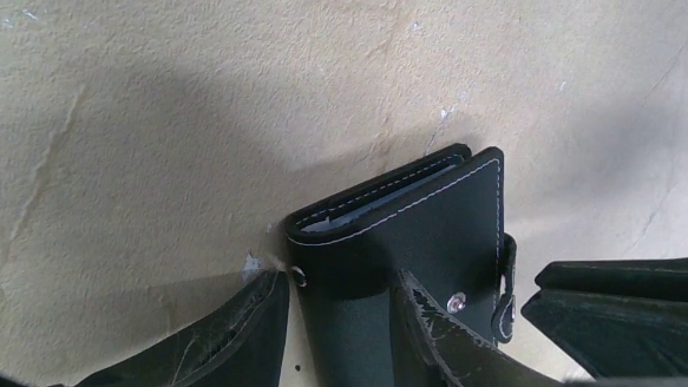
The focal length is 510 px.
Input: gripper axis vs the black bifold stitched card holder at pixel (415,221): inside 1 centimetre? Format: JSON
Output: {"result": false}
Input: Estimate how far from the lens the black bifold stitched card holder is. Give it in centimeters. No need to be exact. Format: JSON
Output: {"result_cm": 15}
